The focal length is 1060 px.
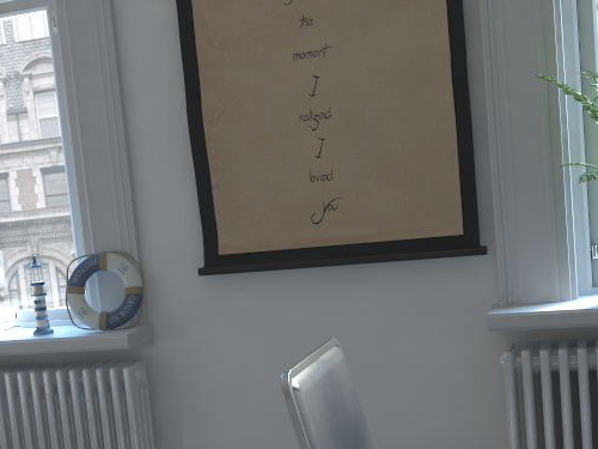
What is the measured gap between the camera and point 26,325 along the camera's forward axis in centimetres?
327

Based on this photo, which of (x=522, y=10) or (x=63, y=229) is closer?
(x=522, y=10)

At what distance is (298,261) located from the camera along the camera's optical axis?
9.55 feet

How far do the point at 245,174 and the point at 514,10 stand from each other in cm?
80

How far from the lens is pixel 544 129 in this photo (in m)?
2.75

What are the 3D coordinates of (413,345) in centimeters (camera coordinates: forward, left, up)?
(289, -31, -33)

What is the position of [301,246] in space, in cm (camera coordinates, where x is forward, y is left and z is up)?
(291, -1, -6)

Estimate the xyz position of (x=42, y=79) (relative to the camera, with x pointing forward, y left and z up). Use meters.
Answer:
(3.25, 0.79, 0.45)

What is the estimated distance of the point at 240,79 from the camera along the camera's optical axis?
2.92 metres

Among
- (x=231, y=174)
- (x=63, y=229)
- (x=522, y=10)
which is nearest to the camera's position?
(x=522, y=10)

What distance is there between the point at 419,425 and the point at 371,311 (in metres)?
0.34

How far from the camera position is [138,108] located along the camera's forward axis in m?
3.04

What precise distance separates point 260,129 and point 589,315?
3.20 ft

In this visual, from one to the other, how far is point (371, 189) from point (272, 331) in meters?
0.49

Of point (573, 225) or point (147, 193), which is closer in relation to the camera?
point (573, 225)

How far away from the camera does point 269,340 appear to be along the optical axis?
2.99 m

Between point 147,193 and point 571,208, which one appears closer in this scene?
point 571,208

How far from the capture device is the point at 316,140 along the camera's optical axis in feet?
9.45

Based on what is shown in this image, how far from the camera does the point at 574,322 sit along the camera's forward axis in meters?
2.60

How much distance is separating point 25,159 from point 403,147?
3.97 ft

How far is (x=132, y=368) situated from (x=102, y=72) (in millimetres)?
847

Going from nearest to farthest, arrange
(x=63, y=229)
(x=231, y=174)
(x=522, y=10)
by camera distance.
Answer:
(x=522, y=10), (x=231, y=174), (x=63, y=229)

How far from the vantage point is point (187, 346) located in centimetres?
305
